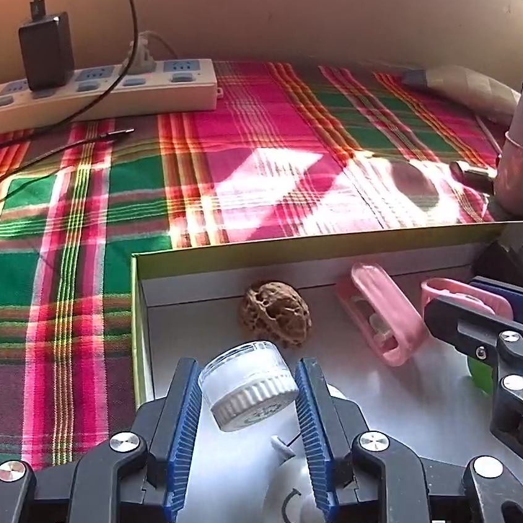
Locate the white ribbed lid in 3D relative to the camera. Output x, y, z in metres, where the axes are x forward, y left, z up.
(0.099, 0.000, -0.033)
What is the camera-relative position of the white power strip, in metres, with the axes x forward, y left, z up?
(0.272, 0.133, 0.143)
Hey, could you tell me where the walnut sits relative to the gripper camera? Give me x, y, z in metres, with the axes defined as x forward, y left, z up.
(0.144, -0.011, -0.016)
